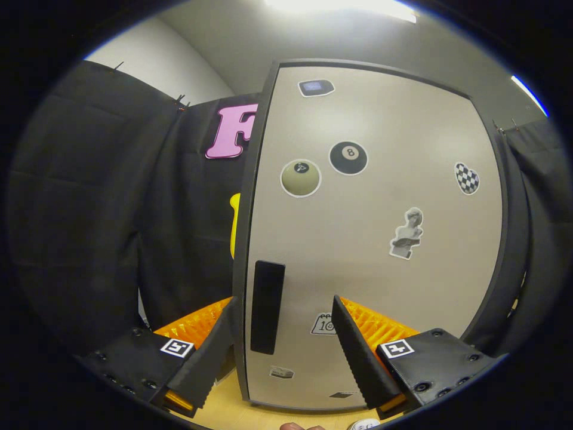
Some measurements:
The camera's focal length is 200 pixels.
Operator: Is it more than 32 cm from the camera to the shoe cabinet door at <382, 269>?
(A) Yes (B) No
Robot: B
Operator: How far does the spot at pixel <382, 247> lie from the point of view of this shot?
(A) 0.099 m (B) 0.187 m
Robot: B
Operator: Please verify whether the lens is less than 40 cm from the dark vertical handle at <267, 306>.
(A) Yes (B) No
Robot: A
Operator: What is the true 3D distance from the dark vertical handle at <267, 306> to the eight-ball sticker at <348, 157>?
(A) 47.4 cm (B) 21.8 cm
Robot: B
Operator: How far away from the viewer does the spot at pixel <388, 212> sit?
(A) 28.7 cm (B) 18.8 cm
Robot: B
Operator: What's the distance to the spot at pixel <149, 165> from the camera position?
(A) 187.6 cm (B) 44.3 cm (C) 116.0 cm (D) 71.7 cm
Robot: D
